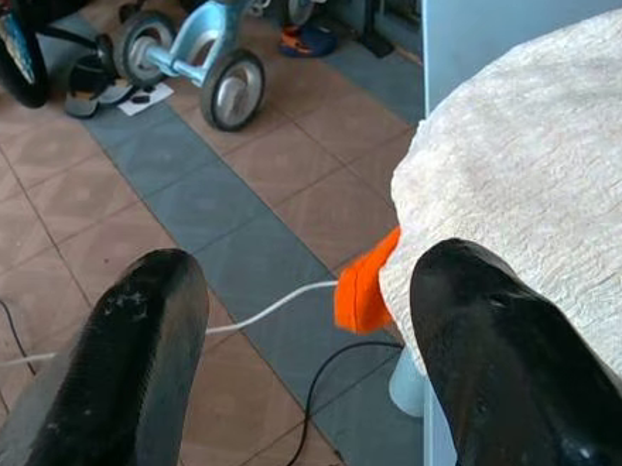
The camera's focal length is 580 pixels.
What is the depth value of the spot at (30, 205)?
Roughly 112.1 cm from the viewpoint.
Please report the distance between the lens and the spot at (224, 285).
The spot at (224, 285) sits about 99.3 cm away.
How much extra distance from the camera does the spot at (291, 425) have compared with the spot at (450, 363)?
Estimated 76.5 cm.
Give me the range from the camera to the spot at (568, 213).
It's about 24.1 cm away.
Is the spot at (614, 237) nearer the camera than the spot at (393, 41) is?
Yes.
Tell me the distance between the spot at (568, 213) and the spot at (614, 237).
2.2 cm or so.
